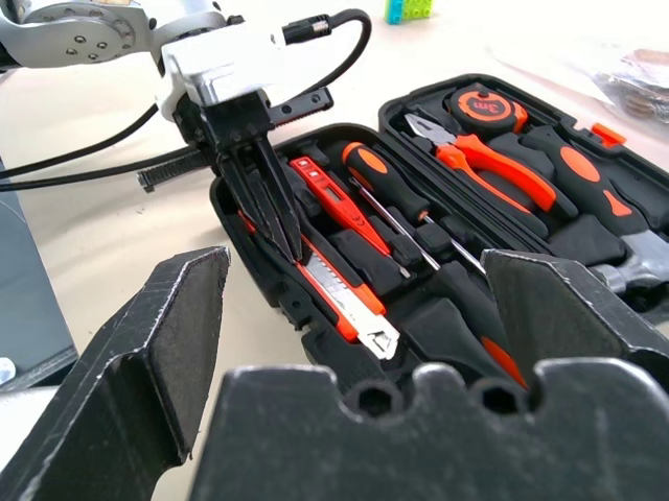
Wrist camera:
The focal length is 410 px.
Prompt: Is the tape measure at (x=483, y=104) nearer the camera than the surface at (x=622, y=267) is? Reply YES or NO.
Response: NO

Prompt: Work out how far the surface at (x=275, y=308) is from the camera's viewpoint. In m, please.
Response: 0.255 m

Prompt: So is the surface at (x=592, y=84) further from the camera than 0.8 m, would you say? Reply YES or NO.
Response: NO

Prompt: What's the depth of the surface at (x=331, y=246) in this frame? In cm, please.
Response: 25.5 cm

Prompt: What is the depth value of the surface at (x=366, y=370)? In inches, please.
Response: 8.3 in

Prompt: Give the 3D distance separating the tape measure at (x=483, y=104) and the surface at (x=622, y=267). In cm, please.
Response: 17.3 cm

